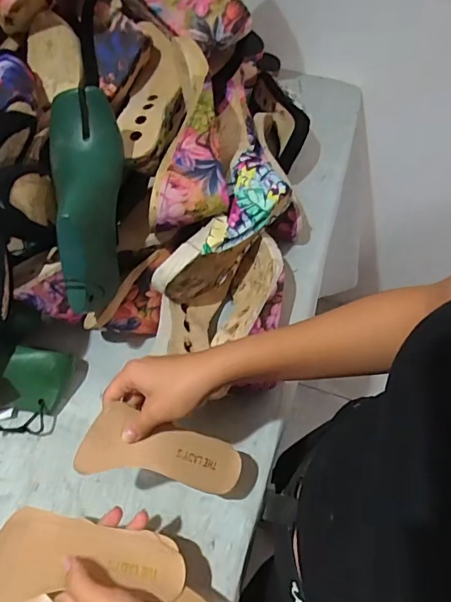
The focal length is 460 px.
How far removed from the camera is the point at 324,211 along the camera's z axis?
0.71m

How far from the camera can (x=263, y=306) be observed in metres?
0.54

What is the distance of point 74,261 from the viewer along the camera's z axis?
45.3 centimetres

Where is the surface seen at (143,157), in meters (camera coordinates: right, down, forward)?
(-0.094, -0.165, 0.525)

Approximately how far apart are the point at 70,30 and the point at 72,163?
0.20 metres

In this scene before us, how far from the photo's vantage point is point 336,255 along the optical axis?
110.4 cm

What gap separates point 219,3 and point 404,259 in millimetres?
763

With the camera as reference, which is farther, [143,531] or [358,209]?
[358,209]

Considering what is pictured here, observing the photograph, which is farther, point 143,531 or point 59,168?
point 59,168

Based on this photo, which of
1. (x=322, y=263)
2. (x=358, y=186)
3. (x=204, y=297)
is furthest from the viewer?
(x=358, y=186)

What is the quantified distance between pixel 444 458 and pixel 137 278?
0.42 metres

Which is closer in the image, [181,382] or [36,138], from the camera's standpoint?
[181,382]

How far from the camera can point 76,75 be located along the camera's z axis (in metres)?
0.56

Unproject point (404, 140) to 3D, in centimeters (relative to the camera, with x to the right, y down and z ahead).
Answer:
(35.9, -32.2, 91.7)

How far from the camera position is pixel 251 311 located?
538 mm

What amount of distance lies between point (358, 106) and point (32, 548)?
2.842 ft

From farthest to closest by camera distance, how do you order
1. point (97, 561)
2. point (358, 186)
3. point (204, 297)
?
point (358, 186), point (204, 297), point (97, 561)

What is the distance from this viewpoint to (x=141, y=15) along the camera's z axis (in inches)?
24.56

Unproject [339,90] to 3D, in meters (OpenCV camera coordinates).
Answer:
(0.220, -0.406, 0.880)

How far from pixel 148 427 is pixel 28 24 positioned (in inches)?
20.66

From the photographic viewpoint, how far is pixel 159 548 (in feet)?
1.36

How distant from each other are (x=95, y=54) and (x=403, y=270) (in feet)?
2.86

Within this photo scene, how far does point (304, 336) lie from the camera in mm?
394
